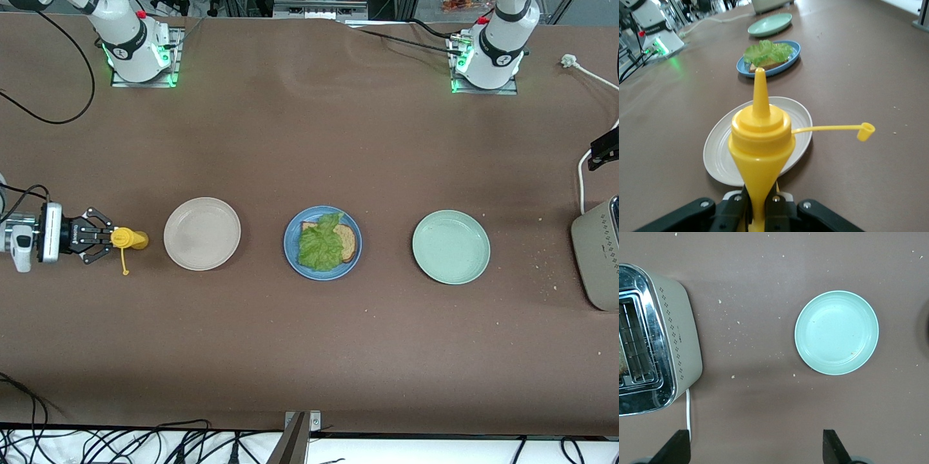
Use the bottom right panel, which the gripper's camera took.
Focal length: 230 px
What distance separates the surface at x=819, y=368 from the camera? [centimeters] About 54.7 cm.
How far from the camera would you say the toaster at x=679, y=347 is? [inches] About 16.2 in.
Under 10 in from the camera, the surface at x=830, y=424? No.
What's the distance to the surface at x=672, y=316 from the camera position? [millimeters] About 402 mm.
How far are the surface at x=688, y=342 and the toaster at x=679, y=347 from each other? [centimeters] About 5.0 cm.
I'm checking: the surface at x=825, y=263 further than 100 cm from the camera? No.
